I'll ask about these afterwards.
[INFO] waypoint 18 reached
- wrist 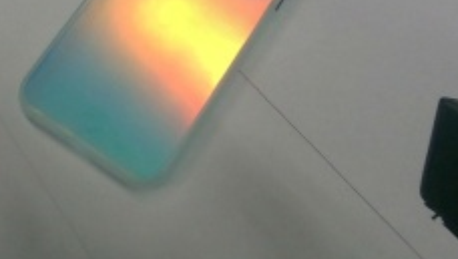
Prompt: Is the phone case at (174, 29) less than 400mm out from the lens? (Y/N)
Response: Y

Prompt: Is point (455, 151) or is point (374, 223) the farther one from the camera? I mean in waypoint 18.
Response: Point (374, 223)

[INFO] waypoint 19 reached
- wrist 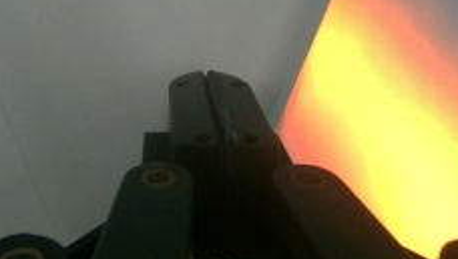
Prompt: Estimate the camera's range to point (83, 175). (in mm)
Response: 110mm

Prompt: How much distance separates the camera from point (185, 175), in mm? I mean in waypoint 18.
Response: 172mm

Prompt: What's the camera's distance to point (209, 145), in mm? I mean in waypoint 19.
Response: 76mm

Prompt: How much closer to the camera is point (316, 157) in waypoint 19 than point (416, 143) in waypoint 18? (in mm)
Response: 64mm

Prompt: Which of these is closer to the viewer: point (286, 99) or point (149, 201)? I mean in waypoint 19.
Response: Point (149, 201)

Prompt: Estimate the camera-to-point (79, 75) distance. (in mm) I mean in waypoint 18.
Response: 173mm

